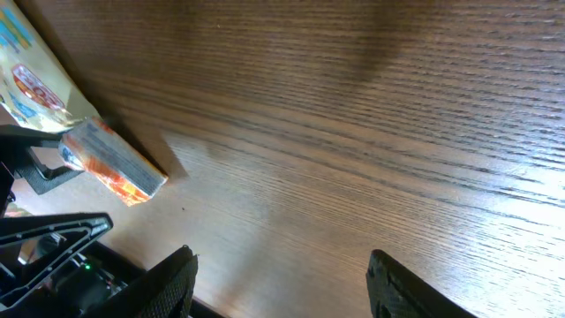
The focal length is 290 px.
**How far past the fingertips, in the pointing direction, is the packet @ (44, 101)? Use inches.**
6.3

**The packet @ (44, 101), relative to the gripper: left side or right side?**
left

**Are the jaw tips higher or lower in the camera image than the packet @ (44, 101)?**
lower

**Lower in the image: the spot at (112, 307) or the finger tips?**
the spot at (112, 307)

